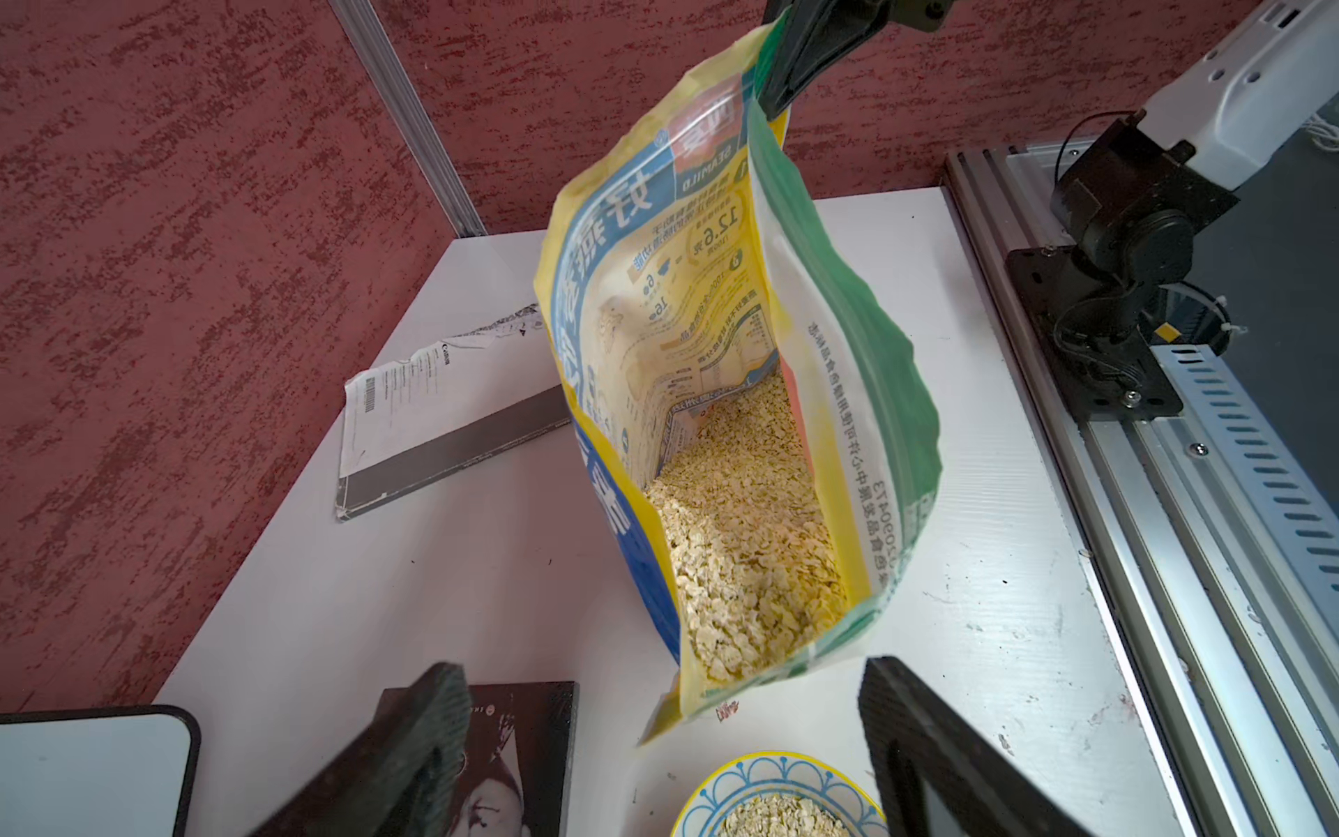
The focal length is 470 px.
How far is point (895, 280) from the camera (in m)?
0.508
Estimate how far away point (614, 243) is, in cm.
18.5
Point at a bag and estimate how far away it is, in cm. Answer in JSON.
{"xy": [694, 283], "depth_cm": 23.3}
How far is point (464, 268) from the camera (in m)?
0.692
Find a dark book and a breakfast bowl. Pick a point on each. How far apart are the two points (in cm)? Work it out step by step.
Dark book: pixel (513, 780), depth ~ 29.4 cm
Breakfast bowl: pixel (760, 774), depth ~ 24.7 cm
Offset in the image plane ~ 15.0 cm
Depth offset = 29.4 - 24.7 = 4.7 cm
Total distance = sqrt(offset in the image plane**2 + depth offset**2) = sqrt(15.0**2 + 4.7**2) = 15.7 cm
